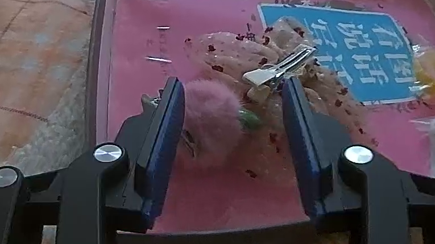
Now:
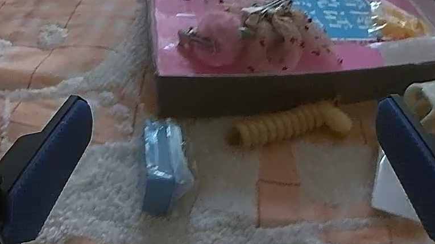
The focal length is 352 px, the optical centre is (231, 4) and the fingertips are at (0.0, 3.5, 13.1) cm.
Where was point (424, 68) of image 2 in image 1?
out of view
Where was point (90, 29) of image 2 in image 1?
[17, 76]
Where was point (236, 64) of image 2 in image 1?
[230, 166]
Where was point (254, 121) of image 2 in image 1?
out of view
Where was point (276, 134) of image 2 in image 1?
out of view
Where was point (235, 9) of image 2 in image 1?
[233, 68]
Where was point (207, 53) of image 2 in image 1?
[187, 154]
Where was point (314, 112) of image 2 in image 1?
out of view
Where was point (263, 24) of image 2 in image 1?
[275, 102]
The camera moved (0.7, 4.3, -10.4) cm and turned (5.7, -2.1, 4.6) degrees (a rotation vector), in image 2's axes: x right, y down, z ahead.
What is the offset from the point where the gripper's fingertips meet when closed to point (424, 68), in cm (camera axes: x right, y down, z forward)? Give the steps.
Match in image 1: out of view, so can't triangulate
Depth ≈ 22.8 cm
Right of the camera ≈ 14.3 cm
Down from the camera ≈ 4.7 cm
From the fingertips = (right, down, depth) − fingertips = (14.3, 4.7, 22.8) − (0.0, 3.5, 13.1) = (14.3, 1.2, 9.7) cm
If I closed now, would that point be between the fingertips? no
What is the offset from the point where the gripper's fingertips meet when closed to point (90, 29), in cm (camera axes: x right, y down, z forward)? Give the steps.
Match in image 1: (17, 76)
Lens distortion: too large to triangulate
Depth ≈ 26.0 cm
Right of the camera ≈ -11.0 cm
Down from the camera ≈ 1.9 cm
From the fingertips = (right, down, depth) − fingertips = (-11.0, 1.9, 26.0) − (0.0, 3.5, 13.1) = (-11.0, -1.6, 12.9) cm
If I closed now, would that point be between the fingertips? no
